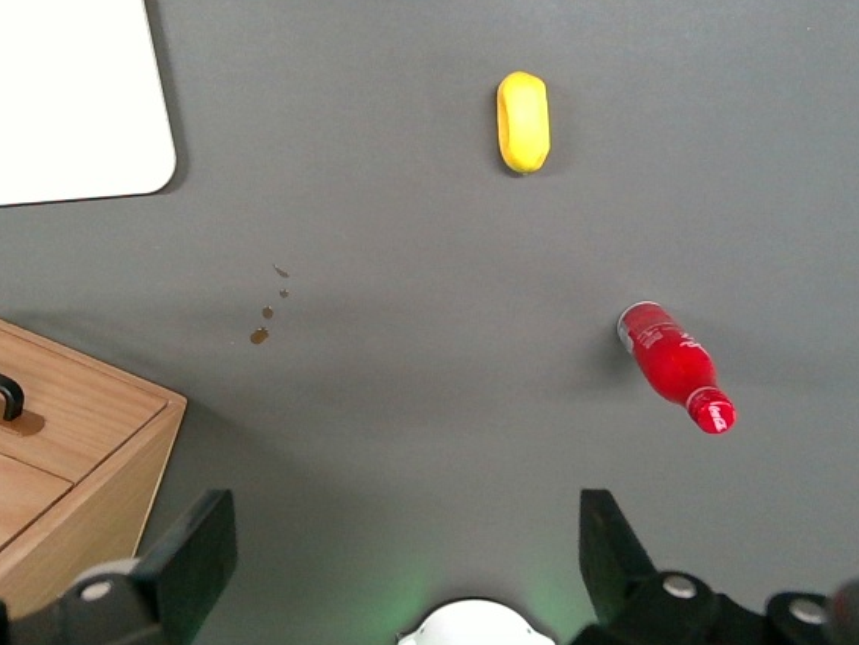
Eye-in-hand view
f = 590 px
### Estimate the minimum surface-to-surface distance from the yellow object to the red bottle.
about 0.16m

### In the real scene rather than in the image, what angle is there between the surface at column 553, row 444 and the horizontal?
about 0 deg

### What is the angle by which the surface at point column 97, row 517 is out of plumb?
about 2 deg

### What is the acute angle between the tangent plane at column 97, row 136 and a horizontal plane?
about 1 deg

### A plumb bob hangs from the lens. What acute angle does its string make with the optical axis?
about 19 deg

